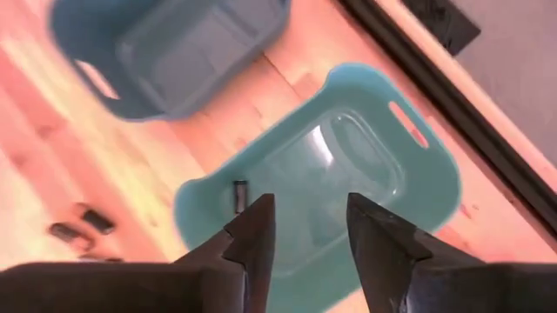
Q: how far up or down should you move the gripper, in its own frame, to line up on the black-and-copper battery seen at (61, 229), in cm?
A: down by 12.5 cm
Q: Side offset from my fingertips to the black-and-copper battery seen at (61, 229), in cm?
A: left by 25.3 cm
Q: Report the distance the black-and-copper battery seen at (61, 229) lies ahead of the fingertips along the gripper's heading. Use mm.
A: 166 mm
